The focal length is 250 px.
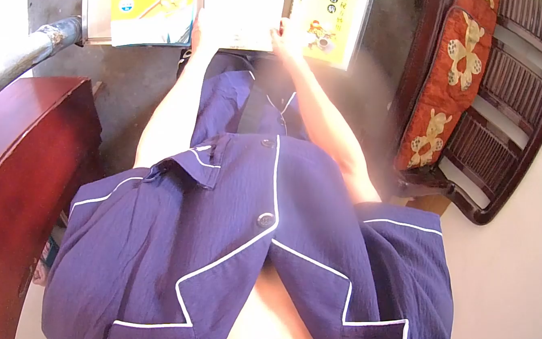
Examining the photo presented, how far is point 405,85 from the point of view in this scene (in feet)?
3.823

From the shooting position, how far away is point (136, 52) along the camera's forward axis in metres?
1.100

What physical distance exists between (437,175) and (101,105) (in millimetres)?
2161

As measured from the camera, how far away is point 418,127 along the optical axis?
3.767ft

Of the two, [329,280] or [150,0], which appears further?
[150,0]

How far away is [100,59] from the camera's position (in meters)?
1.057

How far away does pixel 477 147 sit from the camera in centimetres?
111.4

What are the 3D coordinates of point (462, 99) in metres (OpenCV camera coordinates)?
(1.114, -0.358, 1.056)

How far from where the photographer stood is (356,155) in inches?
14.64

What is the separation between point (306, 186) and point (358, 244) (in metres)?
0.082

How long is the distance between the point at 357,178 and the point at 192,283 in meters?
0.268

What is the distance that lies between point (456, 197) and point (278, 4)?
1443mm

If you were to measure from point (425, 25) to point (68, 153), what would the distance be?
76.85 inches

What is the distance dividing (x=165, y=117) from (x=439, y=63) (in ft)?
3.927

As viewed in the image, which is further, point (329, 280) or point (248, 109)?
point (248, 109)

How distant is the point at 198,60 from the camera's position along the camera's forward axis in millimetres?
433

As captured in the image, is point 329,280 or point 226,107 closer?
point 329,280

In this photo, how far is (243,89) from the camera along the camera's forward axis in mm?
477

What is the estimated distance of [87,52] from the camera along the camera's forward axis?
3.378 feet

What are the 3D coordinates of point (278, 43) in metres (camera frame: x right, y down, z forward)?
(0.020, -0.260, 0.468)

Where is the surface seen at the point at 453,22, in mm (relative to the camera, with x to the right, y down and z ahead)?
(861, -621, 740)
